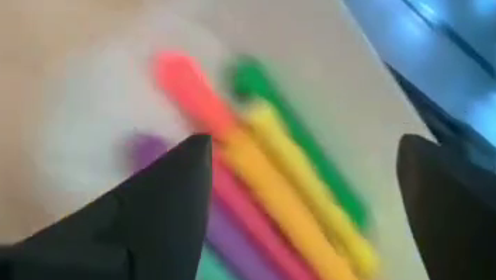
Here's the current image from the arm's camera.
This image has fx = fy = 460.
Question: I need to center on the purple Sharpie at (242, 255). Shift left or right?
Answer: From what I can see, left.

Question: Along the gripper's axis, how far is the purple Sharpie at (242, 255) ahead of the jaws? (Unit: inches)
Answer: 2.9 inches more.

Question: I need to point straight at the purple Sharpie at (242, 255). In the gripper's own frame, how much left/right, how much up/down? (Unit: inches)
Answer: It's 0.9 inches left and 3.6 inches down.

